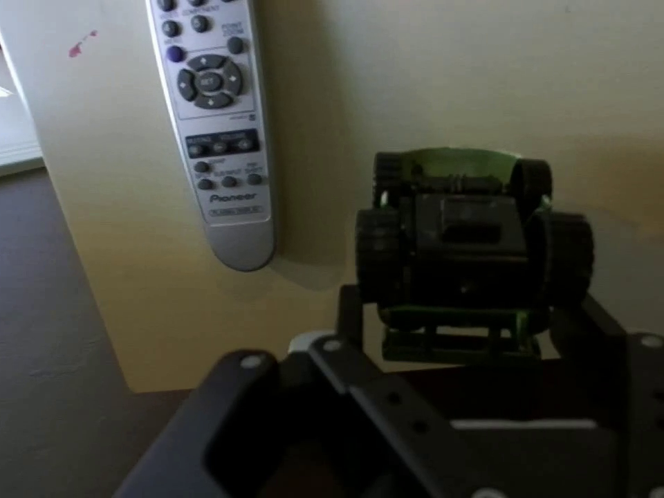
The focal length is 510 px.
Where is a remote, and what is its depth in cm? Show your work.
Position in the image: (204, 32)
Opposite edges: (176, 138), (266, 127)
Span in the image = sqrt((266 - 176)^2 + (138 - 127)^2) = 91 px
Real span ≈ 4.3 cm
Distance from the camera = focal length * real span / span in the image = 510 * 4.3 / 91 = 24.1 cm
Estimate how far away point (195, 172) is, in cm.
23.9
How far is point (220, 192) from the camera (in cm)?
24.0
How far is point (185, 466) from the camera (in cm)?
8.4
